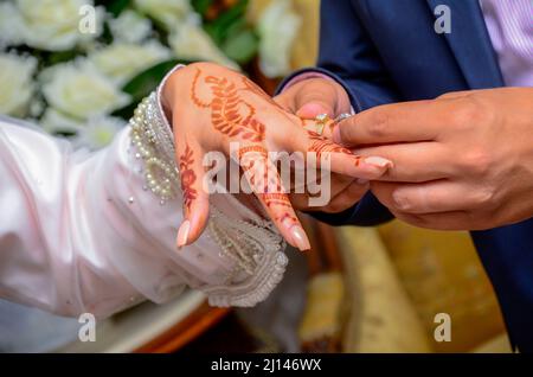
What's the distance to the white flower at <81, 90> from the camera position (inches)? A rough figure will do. 38 inches from the camera.
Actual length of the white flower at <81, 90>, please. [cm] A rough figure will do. Estimated 8 centimeters.
